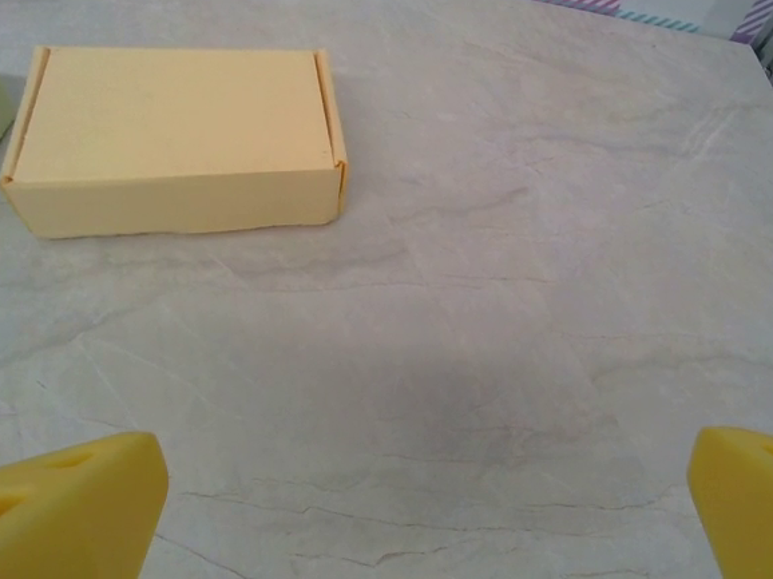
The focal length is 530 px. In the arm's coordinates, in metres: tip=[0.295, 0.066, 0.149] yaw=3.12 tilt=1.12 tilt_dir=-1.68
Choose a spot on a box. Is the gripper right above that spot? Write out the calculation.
Box: at (137, 141)
Where the gripper would land: (359, 565)
Offset right in the picture ≈ -0.122 m
Offset up in the picture ≈ 0.167 m
Picture right, in the arm's axes = (cos(yaw), sin(yaw)) = (cos(3.12), sin(3.12)) = (-1.000, 0.022)
Picture up, in the arm's axes = (-sin(yaw), cos(yaw)) = (-0.022, -1.000)
Move = offset right · picture right + offset up · picture up = -0.122 · (-1.000, 0.022) + 0.167 · (-0.022, -1.000) = (0.118, -0.170) m
Goal = tip + move = (0.295, 0.066) + (0.118, -0.170) = (0.413, -0.104) m
Length of the move = √(0.118² + (-0.170)²) = 0.207 m
Lined up (within 0.02 m)? 0.207 ≥ 0.02, so no
